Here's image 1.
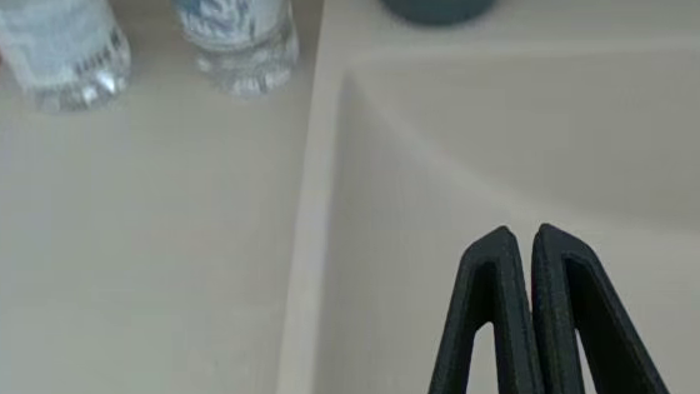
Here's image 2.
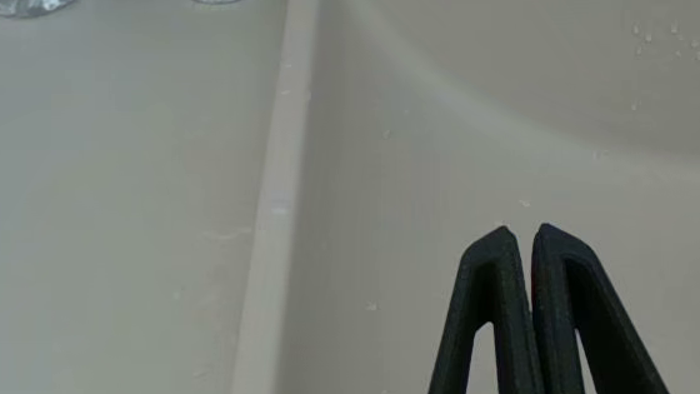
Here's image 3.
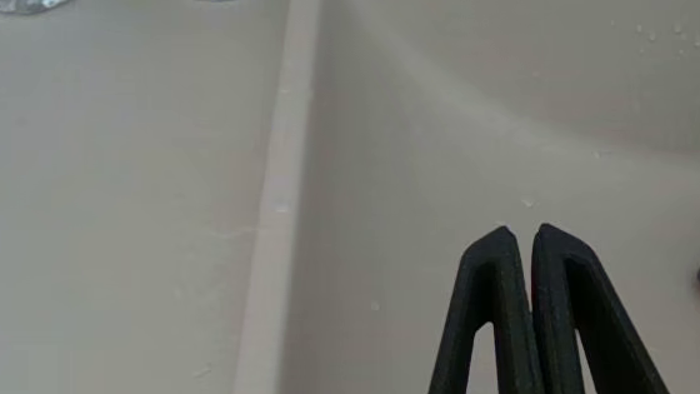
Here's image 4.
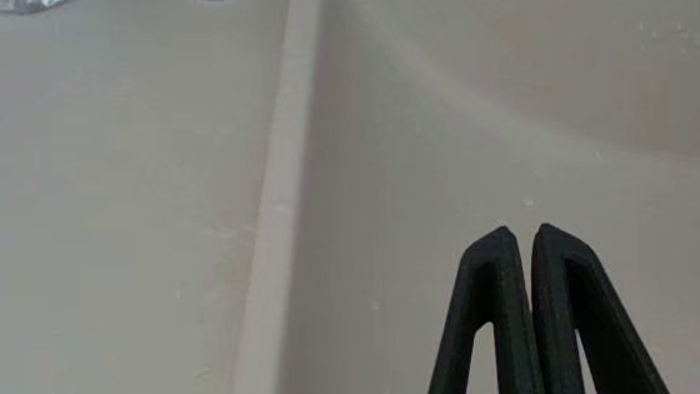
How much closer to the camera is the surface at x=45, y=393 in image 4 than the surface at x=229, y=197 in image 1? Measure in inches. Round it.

5 inches.

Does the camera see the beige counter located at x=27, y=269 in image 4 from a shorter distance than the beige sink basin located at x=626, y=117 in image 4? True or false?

True.

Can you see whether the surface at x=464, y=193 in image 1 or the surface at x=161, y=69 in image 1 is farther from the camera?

The surface at x=161, y=69 in image 1.

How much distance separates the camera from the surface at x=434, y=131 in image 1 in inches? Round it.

18 inches.

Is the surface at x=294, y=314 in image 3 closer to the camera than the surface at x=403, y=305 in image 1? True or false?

True.

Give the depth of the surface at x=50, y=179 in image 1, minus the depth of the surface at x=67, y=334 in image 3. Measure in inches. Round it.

5 inches.

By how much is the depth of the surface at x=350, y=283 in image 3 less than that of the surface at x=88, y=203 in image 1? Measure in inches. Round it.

6 inches.

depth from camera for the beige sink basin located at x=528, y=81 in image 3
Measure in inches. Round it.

17 inches.

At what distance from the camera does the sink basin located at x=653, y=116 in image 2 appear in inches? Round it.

17 inches.

